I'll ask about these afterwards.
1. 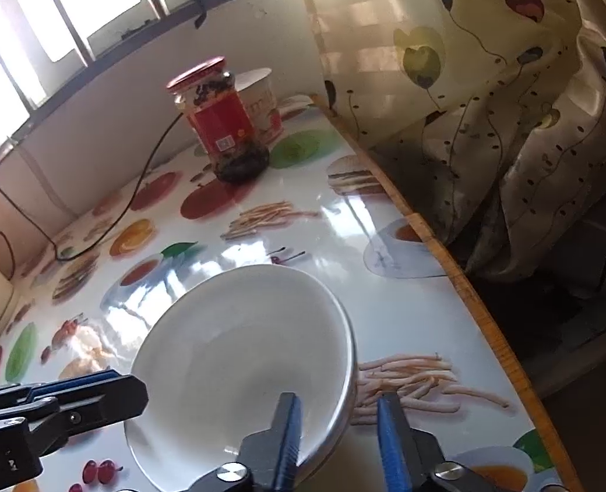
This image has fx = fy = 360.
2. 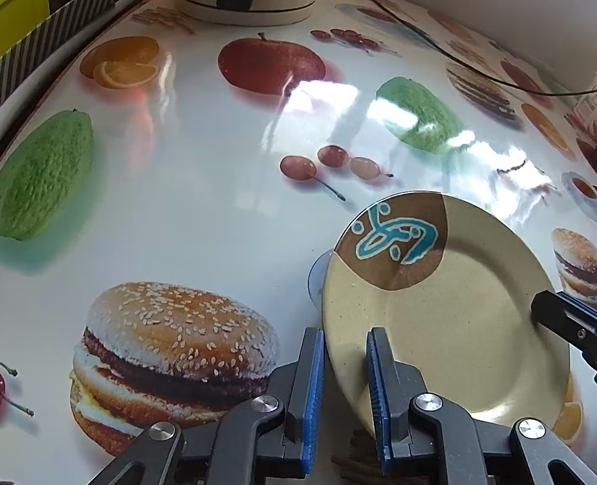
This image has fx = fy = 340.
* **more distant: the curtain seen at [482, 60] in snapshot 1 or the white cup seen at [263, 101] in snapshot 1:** the white cup
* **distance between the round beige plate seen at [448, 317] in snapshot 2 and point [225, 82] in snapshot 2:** 0.20 m
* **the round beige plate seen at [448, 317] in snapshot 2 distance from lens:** 0.15 m
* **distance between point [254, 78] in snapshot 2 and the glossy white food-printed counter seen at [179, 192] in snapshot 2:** 0.11 m
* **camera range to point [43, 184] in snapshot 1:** 0.54 m
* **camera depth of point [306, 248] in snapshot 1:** 0.26 m
